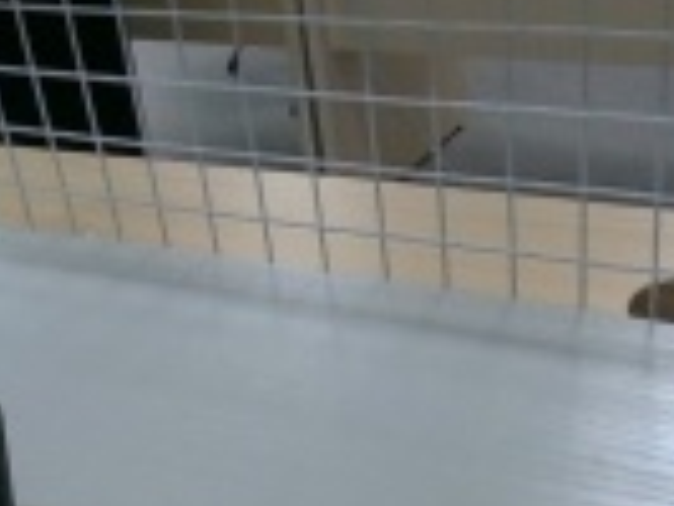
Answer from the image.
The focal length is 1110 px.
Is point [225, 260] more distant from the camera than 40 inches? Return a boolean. false
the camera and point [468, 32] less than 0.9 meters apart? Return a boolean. false
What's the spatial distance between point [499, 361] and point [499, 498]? Close to 69 millimeters.
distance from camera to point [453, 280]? Somewhere near 438 millimeters.
